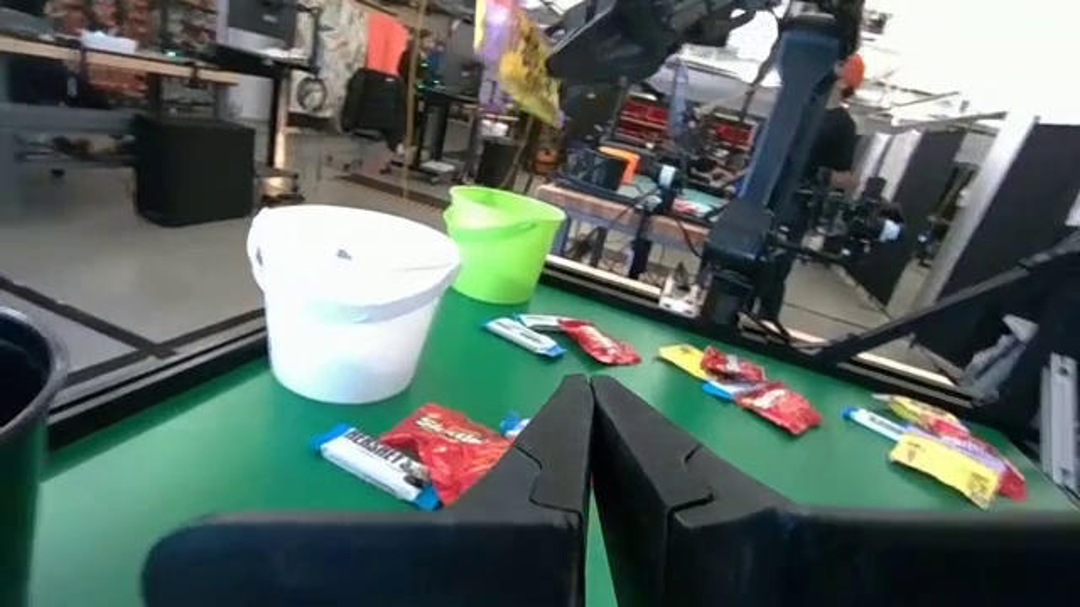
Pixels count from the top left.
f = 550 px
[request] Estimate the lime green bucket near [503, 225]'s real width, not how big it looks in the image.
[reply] 11.9 cm
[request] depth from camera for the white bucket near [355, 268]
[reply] 35.3 cm
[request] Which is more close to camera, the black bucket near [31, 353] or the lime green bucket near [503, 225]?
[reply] The black bucket
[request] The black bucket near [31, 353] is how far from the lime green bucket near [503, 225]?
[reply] 46.3 cm
